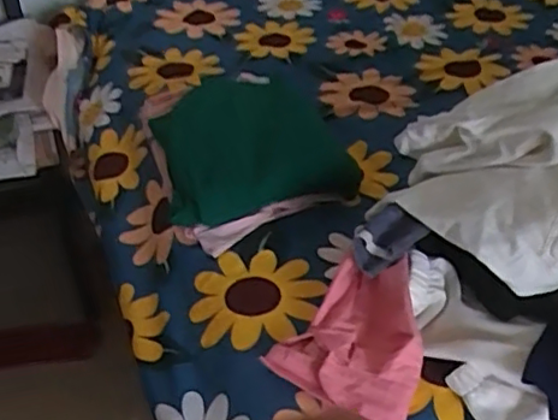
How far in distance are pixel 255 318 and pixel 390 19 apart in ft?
2.481

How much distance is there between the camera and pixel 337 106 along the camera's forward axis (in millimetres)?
1109

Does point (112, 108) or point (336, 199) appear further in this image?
point (112, 108)

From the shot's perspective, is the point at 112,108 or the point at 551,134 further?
the point at 112,108

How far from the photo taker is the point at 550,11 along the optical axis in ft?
4.619

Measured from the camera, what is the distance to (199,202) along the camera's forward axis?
0.877 metres

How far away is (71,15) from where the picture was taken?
140.2cm

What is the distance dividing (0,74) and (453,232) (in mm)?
1043

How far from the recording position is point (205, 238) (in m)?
0.873

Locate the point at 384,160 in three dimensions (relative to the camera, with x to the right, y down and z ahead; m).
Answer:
(0.147, -0.067, 1.001)

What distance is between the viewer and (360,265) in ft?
2.511

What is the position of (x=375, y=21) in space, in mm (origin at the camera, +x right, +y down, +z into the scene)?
(173, -334, 1311)

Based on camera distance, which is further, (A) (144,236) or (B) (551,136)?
(A) (144,236)

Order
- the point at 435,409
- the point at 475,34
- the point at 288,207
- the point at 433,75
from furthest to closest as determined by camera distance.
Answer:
the point at 475,34 > the point at 433,75 > the point at 288,207 > the point at 435,409

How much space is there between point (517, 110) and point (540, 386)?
0.278 meters

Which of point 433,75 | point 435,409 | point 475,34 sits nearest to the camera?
point 435,409

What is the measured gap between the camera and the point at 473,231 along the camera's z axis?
713 millimetres

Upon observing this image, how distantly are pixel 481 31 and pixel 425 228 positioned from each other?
0.706m

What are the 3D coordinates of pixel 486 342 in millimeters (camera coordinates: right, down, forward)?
(206, 131, 695)

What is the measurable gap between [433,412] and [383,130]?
0.525 metres

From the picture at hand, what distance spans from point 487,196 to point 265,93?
45.3 cm

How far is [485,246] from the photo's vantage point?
701 mm

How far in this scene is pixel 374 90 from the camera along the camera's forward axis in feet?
3.776
